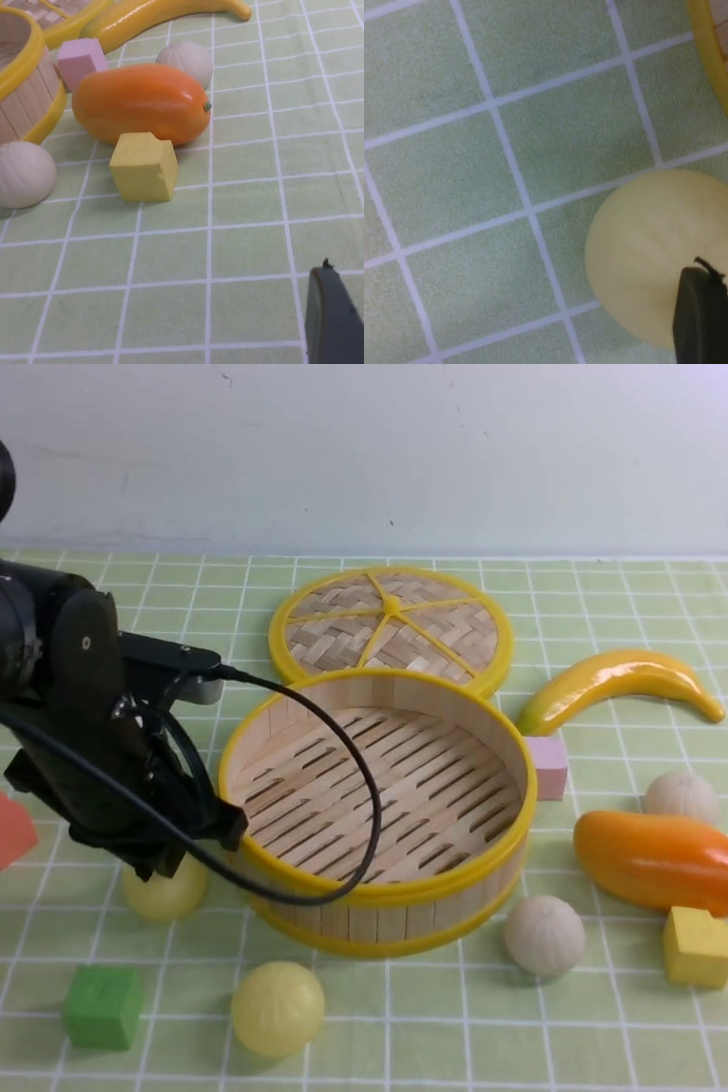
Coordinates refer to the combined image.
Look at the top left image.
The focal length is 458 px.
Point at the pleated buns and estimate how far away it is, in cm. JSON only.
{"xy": [19, 174], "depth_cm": 31.6}
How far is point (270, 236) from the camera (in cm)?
26.8
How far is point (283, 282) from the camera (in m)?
0.245
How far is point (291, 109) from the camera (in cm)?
34.8
